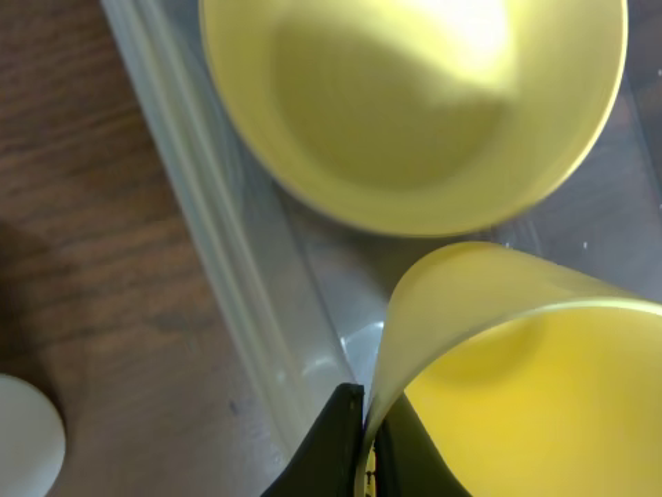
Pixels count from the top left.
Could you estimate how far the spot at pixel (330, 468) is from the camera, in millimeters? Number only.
63
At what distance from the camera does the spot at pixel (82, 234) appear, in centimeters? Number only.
18.1
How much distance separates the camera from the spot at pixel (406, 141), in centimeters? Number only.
18.0
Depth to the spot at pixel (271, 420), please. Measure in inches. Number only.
7.5
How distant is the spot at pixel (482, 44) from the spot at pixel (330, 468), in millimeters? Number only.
173
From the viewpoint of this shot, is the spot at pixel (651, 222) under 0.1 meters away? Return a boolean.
false
